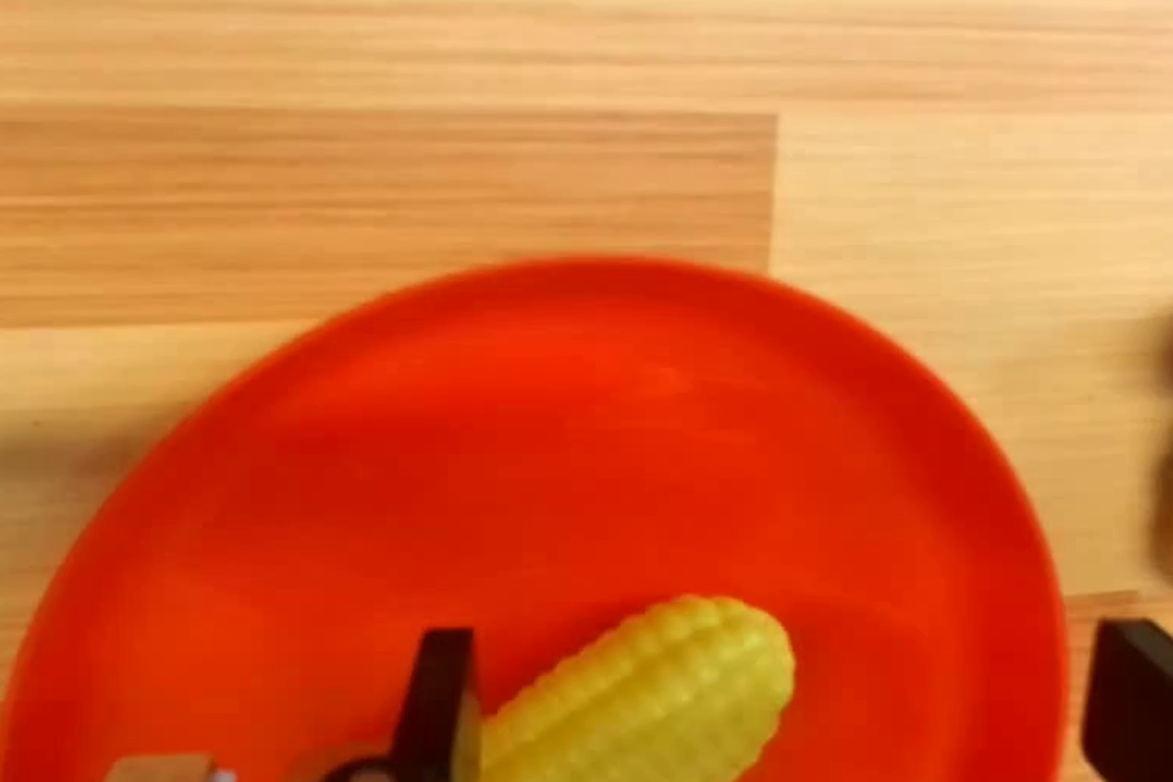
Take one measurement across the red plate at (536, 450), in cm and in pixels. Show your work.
True size ≈ 17.9 cm
Edge pixels: (41, 601), (1057, 585)
Apparent size = √((1057 - 41)² + (601 - 585)²) = 1016 px
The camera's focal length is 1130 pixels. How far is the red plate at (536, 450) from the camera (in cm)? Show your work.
Distance from the camera = focal length · true size / apparent size = 1130 · 17.9 / 1016 = 19.9 cm
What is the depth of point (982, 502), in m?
0.212
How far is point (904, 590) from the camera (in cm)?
22.2
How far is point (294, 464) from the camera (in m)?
0.189
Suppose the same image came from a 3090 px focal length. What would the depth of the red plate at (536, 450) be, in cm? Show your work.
Distance from the camera = focal length · true size / apparent size = 3090 · 17.9 / 1016 = 54.4 cm
